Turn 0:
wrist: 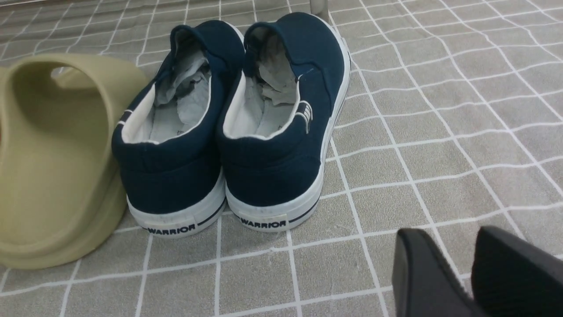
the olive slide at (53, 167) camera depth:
288 millimeters
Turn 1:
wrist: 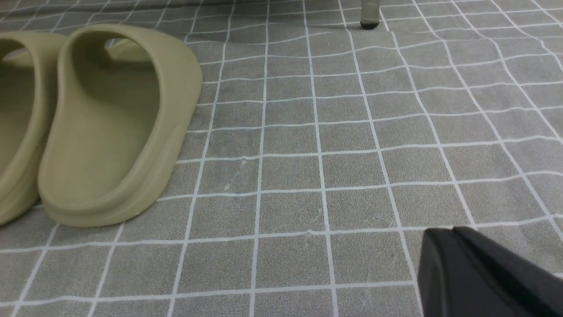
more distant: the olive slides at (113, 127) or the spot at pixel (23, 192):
the olive slides at (113, 127)
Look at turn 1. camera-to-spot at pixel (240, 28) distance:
449 millimeters
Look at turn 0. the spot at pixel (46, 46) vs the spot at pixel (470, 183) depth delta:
214 millimeters
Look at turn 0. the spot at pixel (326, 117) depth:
245 millimeters
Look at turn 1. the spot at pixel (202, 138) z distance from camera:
312 millimeters
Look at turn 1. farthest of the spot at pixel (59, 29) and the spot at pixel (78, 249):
the spot at pixel (59, 29)
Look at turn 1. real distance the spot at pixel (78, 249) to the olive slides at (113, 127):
102 millimeters
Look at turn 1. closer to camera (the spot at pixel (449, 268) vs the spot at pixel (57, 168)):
the spot at pixel (449, 268)
